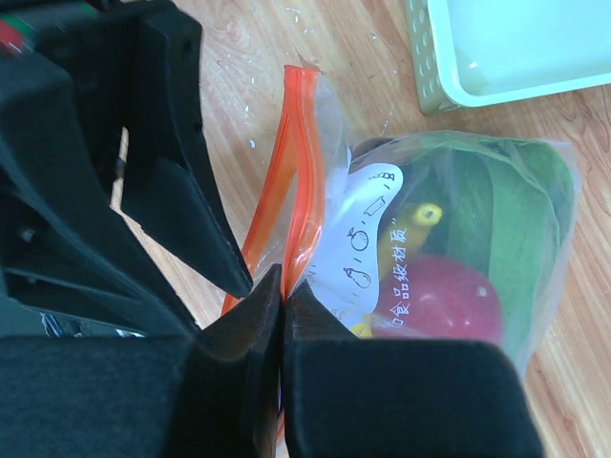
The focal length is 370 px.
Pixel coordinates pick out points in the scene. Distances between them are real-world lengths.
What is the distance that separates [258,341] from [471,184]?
0.18m

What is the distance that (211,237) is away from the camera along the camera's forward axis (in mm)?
165

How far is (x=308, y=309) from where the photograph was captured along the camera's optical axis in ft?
0.32

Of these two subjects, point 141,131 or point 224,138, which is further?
point 224,138

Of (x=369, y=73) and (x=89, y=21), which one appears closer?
(x=89, y=21)

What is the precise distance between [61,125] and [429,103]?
0.740 feet

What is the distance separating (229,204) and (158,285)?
157 millimetres

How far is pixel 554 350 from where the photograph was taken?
0.31 metres

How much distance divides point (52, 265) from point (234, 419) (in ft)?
0.38

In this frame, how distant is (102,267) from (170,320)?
0.110ft

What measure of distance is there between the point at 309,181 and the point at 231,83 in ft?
0.61

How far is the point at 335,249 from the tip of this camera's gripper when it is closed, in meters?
0.02

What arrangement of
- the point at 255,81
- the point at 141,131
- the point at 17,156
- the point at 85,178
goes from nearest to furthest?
the point at 17,156
the point at 85,178
the point at 141,131
the point at 255,81

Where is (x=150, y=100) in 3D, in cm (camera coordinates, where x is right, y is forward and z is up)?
(-5.6, 13.6, 4.6)

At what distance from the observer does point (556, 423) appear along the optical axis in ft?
1.03

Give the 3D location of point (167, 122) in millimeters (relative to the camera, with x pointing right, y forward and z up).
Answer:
(-50, 138, 39)

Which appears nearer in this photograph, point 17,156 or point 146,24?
point 17,156

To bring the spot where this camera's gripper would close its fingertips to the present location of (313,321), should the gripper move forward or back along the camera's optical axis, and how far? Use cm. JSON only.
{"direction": "back", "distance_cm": 6.0}

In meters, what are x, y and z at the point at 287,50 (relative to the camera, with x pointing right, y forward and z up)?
(-0.011, 0.275, 0.131)

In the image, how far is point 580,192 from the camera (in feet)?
0.95

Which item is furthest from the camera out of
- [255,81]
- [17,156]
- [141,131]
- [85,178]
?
[255,81]

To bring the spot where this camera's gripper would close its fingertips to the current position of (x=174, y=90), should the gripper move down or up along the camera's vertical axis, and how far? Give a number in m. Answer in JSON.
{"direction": "up", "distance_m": 0.068}

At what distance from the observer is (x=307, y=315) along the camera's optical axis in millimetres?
93

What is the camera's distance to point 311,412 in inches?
1.16

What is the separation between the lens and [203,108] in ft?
0.92

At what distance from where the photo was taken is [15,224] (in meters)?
0.12

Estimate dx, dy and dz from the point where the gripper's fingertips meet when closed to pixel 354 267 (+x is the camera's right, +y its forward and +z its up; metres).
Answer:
(0.029, 0.010, 0.002)
